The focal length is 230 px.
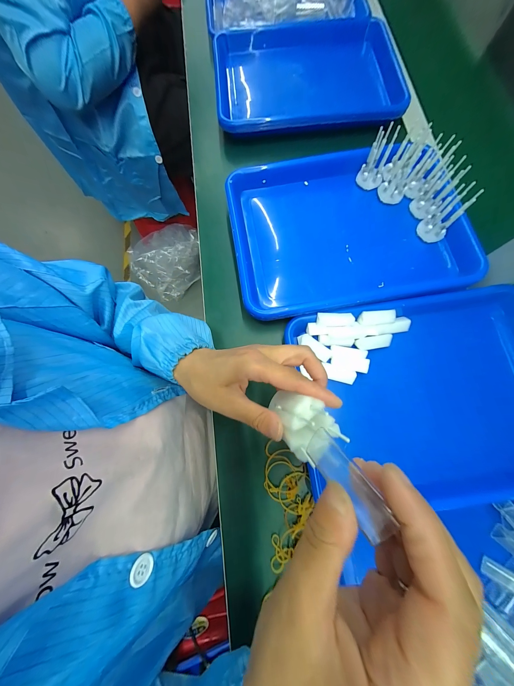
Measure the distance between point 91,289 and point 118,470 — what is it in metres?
0.19

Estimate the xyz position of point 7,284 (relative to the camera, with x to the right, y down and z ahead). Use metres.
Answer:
(-0.207, -0.048, 0.189)

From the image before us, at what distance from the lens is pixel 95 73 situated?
0.51 metres

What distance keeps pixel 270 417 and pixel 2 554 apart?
0.556ft

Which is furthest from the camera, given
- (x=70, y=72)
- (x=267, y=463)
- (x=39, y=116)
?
(x=39, y=116)

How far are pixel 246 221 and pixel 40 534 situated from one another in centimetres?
39.3

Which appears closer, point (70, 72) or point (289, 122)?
point (289, 122)

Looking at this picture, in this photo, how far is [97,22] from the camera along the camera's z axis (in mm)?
504

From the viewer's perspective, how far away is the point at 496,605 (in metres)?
0.24

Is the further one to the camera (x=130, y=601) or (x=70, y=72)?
(x=70, y=72)

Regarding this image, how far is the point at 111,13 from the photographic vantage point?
0.50m

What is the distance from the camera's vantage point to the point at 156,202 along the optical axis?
897 millimetres

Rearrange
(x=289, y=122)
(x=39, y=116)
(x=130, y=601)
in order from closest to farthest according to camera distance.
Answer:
1. (x=130, y=601)
2. (x=289, y=122)
3. (x=39, y=116)

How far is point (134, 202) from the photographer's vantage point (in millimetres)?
903

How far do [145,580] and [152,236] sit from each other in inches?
45.24

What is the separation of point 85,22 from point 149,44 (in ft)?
0.55

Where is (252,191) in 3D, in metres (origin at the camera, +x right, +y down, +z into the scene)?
(-0.008, -0.250, 0.378)

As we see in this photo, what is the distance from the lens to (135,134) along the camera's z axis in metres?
0.65

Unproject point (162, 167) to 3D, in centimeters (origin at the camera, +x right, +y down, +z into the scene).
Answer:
(-30.4, -56.3, 73.6)

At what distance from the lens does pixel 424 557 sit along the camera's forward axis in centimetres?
8.0

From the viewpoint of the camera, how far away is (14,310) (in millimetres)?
186

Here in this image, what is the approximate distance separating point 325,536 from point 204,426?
281 millimetres
